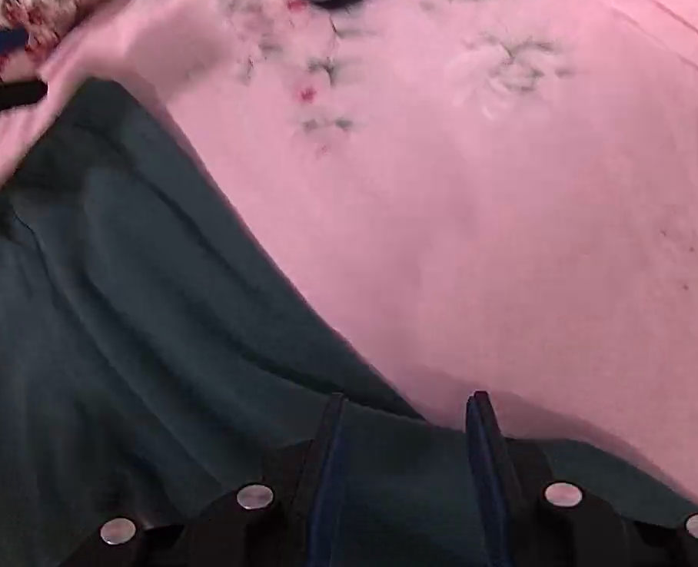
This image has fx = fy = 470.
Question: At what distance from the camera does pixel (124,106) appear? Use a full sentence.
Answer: Looking through the camera, pixel (124,106) is about 25.6 cm away.

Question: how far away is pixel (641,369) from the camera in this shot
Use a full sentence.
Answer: The range from the camera to pixel (641,369) is 15.5 cm.

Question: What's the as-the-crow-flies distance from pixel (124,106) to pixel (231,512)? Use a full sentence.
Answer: A straight line from pixel (124,106) to pixel (231,512) would be 26.3 cm long.

